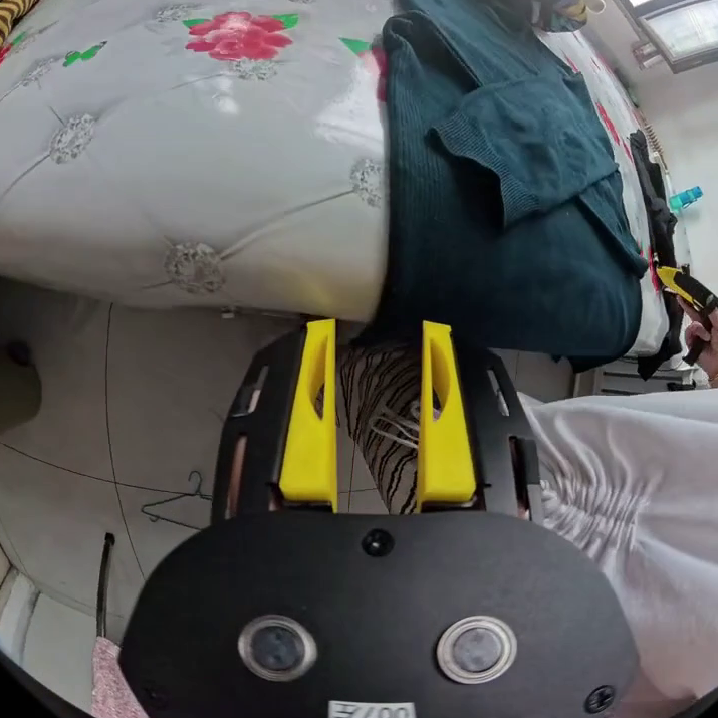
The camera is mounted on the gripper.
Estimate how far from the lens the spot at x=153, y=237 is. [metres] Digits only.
0.123
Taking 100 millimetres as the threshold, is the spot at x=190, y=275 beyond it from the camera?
yes
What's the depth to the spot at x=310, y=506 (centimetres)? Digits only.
6.8
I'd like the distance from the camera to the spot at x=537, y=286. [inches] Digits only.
9.0
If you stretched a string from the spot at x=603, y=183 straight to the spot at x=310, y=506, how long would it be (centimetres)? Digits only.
55.7
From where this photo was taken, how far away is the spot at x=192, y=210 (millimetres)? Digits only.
125
